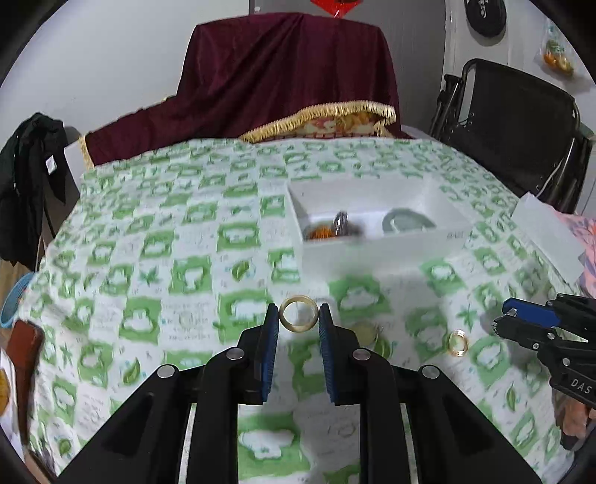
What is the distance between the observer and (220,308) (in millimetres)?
167

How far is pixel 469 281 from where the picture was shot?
18.8 cm

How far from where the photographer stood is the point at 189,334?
149 mm

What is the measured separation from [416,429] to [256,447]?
99 mm

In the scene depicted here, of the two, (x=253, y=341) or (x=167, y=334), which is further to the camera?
(x=167, y=334)

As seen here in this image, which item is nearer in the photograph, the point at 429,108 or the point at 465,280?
the point at 465,280

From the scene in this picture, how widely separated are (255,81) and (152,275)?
1.264 ft

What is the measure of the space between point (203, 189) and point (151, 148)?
20.1 cm

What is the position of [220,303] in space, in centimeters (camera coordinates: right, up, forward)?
(-6.2, -3.9, 17.1)

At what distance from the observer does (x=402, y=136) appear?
1.674 ft

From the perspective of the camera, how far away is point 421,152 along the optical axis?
434 mm

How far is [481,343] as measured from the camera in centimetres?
13.9

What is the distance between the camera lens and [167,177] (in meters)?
0.337

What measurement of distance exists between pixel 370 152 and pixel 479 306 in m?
0.344

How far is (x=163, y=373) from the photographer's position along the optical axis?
0.063 m

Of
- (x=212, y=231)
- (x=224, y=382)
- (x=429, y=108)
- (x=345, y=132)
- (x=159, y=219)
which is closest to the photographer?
(x=224, y=382)

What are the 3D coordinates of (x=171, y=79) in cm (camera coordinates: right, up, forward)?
(-41.4, 56.8, 49.4)
